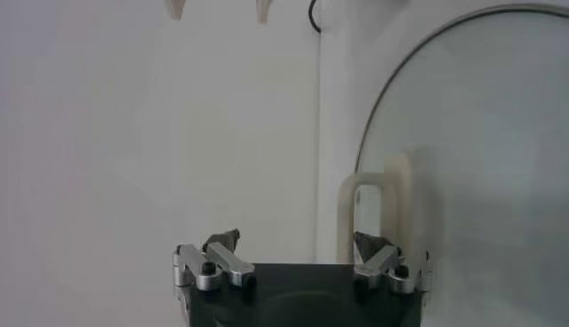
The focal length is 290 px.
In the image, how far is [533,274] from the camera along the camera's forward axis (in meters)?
0.13

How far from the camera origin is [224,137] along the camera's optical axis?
0.52 metres

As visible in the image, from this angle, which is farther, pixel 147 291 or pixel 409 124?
pixel 147 291

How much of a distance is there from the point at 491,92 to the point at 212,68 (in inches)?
18.07

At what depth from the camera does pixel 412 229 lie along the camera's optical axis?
0.25 metres

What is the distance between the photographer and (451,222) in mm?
185

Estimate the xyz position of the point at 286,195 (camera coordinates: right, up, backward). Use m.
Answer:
(0.001, -0.055, -0.515)

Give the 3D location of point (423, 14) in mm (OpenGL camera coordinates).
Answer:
(102, 112, -215)

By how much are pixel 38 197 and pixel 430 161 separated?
0.58 m

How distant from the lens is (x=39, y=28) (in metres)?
0.50

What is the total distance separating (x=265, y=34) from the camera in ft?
1.75

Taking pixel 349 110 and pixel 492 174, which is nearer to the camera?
pixel 492 174

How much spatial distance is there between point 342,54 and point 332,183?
0.597 feet

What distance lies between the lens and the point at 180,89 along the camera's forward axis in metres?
0.52

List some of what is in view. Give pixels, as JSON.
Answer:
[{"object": "handle", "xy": [375, 206]}]

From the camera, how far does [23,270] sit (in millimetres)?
467

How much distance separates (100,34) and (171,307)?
19.20 inches
